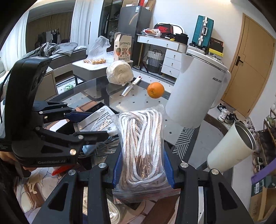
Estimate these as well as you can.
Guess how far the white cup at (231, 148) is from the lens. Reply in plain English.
0.153 m from the camera.
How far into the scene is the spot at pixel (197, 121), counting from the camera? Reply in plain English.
0.306 m from the camera.
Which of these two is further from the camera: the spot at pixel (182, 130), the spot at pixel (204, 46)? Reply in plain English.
The spot at pixel (204, 46), it's more distant.
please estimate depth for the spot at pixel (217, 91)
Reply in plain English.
Estimated at 0.235 m.
